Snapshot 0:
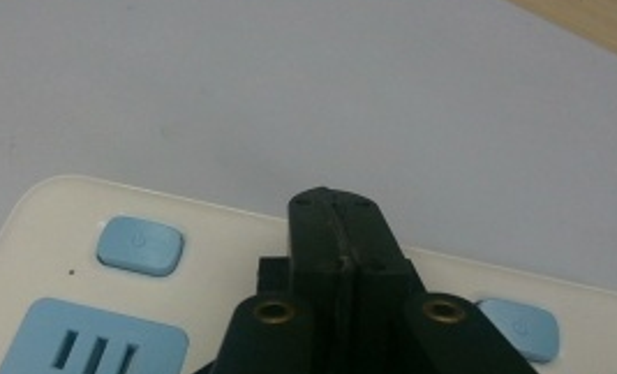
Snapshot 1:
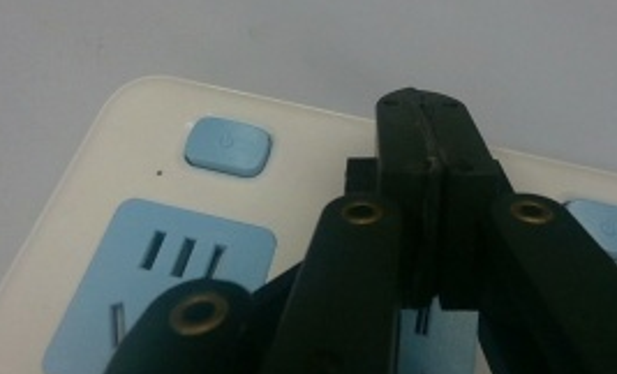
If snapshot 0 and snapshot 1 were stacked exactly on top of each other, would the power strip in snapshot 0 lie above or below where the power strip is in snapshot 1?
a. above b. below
b.
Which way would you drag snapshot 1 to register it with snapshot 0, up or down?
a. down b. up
a.
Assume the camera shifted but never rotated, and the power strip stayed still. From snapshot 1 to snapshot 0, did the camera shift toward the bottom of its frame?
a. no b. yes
a.
